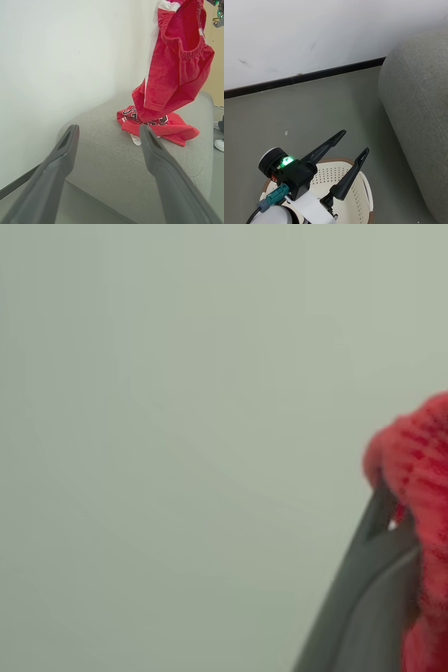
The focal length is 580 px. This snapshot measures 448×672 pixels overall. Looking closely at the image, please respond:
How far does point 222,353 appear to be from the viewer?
65.1 centimetres

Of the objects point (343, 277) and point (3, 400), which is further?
point (3, 400)

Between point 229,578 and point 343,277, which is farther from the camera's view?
point 229,578

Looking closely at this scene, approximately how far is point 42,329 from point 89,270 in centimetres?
8.1

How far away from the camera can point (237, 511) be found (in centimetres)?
69.1

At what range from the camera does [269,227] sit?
60.2cm

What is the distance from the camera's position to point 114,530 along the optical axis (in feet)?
2.40

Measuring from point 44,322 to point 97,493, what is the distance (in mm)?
192

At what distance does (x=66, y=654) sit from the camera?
30.69 inches

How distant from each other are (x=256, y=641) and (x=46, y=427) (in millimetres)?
340

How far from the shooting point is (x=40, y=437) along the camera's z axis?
0.72m

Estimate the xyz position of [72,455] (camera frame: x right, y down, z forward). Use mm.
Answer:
(-159, 8, 721)

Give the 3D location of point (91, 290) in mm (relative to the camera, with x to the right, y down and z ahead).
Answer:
(-132, -165, 669)

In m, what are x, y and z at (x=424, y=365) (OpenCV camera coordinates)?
(0.210, -0.088, 0.593)

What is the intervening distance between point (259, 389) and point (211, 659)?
0.34 metres

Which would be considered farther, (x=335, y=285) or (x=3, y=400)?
(x=3, y=400)

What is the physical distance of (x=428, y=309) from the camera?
22.73 inches

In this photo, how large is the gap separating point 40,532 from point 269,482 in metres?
0.27

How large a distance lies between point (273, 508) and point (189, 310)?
0.23 m

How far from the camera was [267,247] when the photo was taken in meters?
0.61

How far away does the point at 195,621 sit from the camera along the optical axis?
2.407 ft
